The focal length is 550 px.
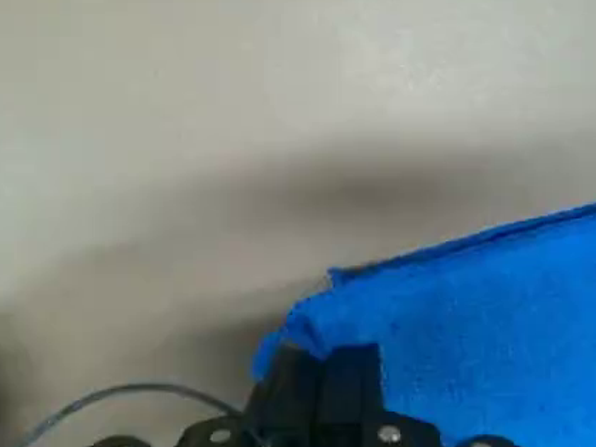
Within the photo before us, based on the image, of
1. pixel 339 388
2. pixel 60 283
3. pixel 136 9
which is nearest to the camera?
pixel 339 388

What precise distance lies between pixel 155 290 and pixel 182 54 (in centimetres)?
9.6

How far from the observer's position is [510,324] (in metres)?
0.198

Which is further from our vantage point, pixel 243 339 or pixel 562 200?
pixel 243 339

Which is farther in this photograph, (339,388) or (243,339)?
(243,339)

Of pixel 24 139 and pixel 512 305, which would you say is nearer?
pixel 512 305

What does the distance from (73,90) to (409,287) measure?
6.02 inches

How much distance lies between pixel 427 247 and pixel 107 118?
13.7cm

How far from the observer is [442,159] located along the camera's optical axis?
0.670 feet

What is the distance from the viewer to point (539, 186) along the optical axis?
7.84 inches

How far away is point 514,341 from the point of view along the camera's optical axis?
0.652 ft

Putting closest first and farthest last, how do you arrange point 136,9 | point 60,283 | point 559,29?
point 559,29 → point 136,9 → point 60,283

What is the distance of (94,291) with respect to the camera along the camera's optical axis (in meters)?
0.241

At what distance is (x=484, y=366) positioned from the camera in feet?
0.660

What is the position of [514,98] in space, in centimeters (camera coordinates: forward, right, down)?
(19.5, 8.1, -4.7)

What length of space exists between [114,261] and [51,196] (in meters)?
0.037

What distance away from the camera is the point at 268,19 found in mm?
207

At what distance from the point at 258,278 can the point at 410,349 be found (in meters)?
0.067

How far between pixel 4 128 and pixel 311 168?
0.127m

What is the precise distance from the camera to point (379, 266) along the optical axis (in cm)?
21.4

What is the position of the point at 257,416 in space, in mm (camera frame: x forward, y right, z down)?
(115, -8, 40)

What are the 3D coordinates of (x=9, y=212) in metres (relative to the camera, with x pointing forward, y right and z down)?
(0.241, -0.119, -0.005)

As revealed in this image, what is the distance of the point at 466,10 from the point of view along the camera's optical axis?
0.193 metres
